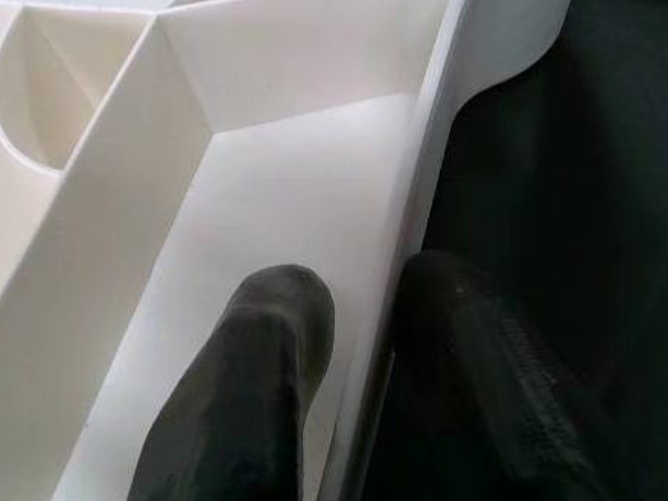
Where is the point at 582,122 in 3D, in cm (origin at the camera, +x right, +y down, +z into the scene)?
(5.4, -2.8, 13.9)

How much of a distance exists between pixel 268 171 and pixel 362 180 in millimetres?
25

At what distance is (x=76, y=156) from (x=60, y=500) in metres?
0.066

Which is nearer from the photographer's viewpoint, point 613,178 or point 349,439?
point 349,439

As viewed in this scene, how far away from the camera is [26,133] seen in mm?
139

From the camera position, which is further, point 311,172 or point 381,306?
point 311,172

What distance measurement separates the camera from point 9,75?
0.445 feet

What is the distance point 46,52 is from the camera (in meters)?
0.141

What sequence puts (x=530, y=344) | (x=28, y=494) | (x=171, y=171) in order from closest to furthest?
(x=530, y=344) < (x=28, y=494) < (x=171, y=171)

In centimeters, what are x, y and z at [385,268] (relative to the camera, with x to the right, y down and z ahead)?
(0.8, 0.3, 9.4)

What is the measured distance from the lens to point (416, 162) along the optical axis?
109 mm

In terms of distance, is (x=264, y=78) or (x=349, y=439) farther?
(x=264, y=78)

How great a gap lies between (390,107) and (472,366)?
0.256 feet

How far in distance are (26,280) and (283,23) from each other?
0.067 m

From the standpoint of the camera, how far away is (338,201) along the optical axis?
124 millimetres

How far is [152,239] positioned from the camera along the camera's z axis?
0.138 metres

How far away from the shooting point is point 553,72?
0.147m

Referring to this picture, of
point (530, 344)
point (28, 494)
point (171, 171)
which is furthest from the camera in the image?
point (171, 171)

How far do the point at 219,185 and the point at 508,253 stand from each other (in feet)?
0.221

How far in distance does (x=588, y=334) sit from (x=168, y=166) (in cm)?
9.6

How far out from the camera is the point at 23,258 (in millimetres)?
99

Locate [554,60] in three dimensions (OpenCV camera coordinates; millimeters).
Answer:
(52, -45, 149)

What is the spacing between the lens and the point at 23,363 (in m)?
0.099
